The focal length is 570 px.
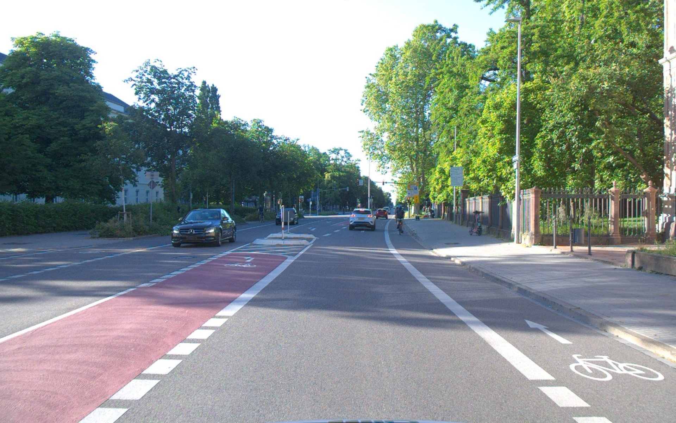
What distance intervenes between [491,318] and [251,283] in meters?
5.01

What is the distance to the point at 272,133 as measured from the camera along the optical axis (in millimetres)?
70021

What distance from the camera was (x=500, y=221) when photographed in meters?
27.9

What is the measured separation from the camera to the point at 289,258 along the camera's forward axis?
54.9 feet

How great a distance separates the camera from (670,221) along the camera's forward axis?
20399 mm

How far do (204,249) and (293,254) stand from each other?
12.5 feet

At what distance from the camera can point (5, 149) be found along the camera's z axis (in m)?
34.9

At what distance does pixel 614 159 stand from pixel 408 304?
632 inches

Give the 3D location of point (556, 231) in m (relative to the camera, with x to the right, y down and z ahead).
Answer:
(7.50, 0.79, 20.08)

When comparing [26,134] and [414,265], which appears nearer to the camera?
[414,265]

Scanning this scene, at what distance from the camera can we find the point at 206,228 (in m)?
21.9

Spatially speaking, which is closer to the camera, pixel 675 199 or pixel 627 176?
pixel 675 199

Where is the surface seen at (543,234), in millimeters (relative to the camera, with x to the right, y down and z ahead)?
(7283, 907, 20676)

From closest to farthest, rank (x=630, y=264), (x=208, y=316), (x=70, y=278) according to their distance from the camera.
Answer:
1. (x=208, y=316)
2. (x=70, y=278)
3. (x=630, y=264)

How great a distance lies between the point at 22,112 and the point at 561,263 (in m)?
40.4

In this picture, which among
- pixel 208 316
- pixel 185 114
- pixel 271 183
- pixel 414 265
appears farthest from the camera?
pixel 271 183

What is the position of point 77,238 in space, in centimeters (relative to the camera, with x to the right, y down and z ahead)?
(-1348, 146, 2888)

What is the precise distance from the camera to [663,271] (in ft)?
39.9

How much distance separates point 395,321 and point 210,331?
2.44 m

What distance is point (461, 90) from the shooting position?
36.5 meters

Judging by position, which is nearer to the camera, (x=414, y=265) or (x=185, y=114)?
(x=414, y=265)

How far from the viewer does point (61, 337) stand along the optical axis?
6.46m

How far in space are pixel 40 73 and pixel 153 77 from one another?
27.9ft
